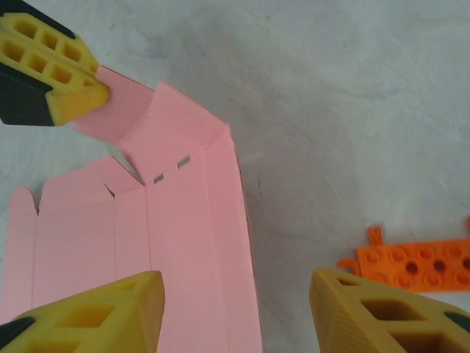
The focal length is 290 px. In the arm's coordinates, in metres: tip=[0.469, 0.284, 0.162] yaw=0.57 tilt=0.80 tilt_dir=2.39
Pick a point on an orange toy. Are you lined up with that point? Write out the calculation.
Orange toy: pixel (427, 266)
Spot straight below the gripper: (282, 276)
Error right in the picture ≈ 0.095 m
Error up in the picture ≈ 0.006 m
Picture right, in the arm's axes = (cos(yaw), sin(yaw)) = (cos(0.57), sin(0.57)) = (0.842, 0.540)
Picture up, in the arm's axes = (-sin(yaw), cos(yaw)) = (-0.540, 0.842)
Move = error right × picture right + error up × picture up = 0.095 × (0.842, 0.540) + 0.006 × (-0.540, 0.842) = (0.077, 0.056) m
New position = tip + move = (0.469, 0.284) + (0.077, 0.056) = (0.546, 0.340) m
Distance to move = √(0.077² + 0.056²) = 0.095 m
Lined up (within 0.02 m)? 0.095 ≥ 0.02, so no
